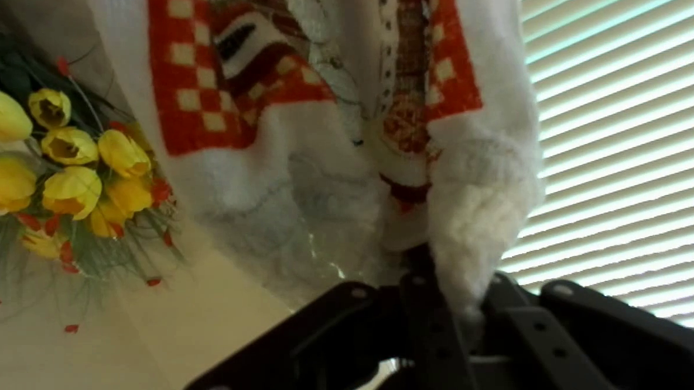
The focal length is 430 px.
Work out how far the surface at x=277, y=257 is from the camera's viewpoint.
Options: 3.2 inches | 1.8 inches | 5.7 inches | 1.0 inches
5.7 inches
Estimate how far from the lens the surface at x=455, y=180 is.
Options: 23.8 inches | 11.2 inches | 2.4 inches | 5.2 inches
5.2 inches
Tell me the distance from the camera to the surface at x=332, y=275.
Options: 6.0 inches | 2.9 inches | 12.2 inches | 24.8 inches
6.0 inches
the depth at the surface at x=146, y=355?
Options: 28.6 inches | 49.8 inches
28.6 inches
